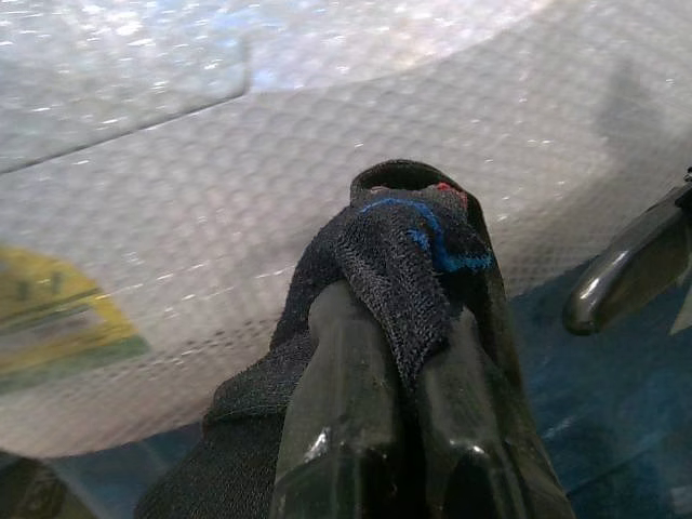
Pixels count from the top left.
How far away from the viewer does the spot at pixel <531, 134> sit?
About 0.201 m.

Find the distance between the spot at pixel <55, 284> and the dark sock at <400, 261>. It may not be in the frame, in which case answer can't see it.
About 0.166 m.

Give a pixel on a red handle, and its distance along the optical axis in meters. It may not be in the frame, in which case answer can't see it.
can't see it

